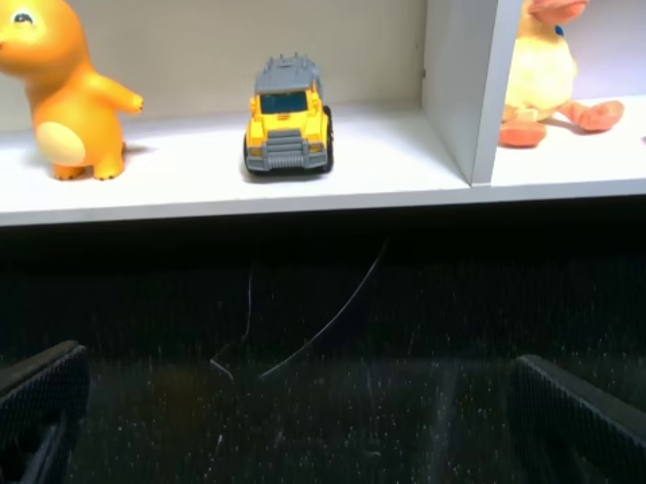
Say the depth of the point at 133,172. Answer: about 35.0 cm
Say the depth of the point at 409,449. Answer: about 24.3 cm
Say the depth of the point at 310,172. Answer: about 33.0 cm
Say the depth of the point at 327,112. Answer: about 35.4 cm
